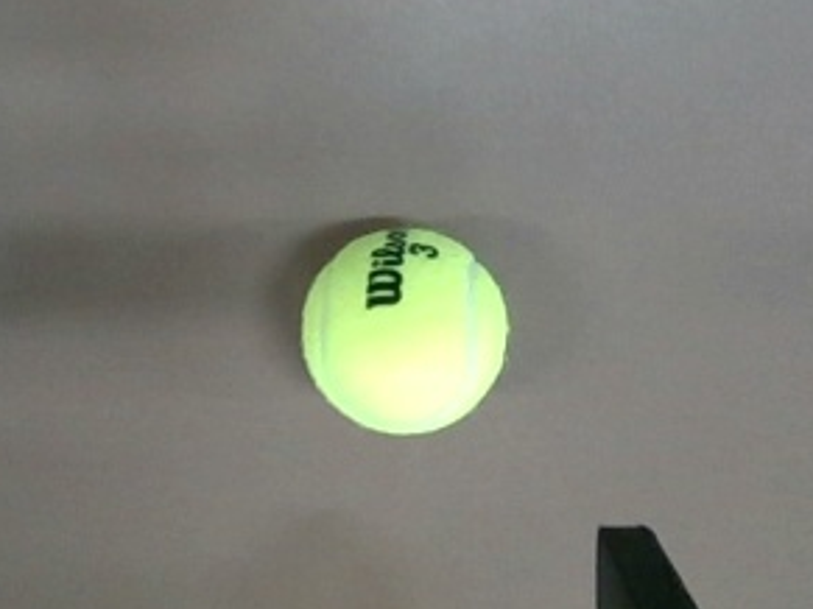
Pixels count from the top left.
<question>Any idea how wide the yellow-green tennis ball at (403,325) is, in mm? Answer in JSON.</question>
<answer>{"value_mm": 65}</answer>
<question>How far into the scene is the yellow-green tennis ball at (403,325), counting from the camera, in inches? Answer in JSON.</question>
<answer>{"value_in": 13.1}</answer>
